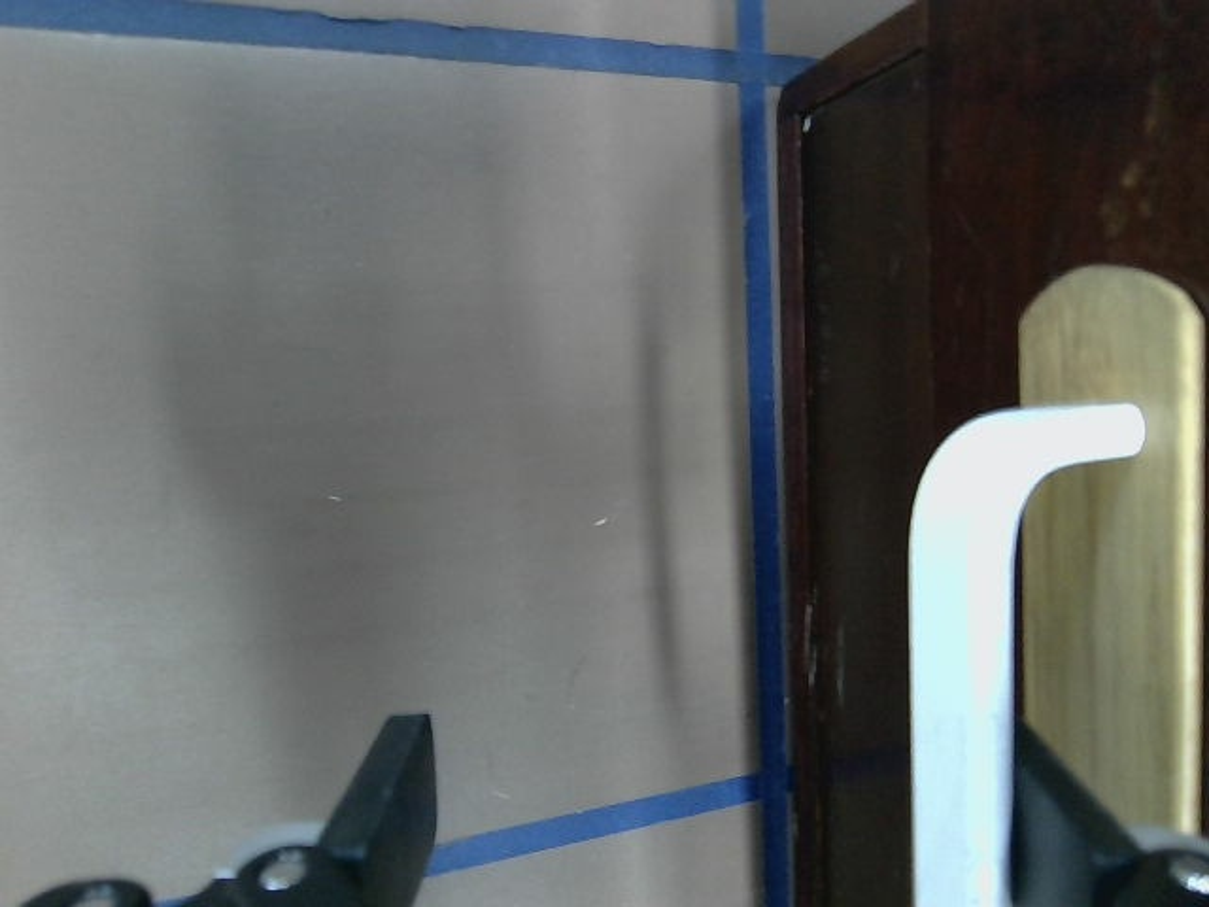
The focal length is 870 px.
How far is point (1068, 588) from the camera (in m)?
0.159
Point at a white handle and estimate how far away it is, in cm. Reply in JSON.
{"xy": [979, 480], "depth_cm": 13.4}
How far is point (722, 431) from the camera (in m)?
0.289
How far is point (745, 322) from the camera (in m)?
0.290
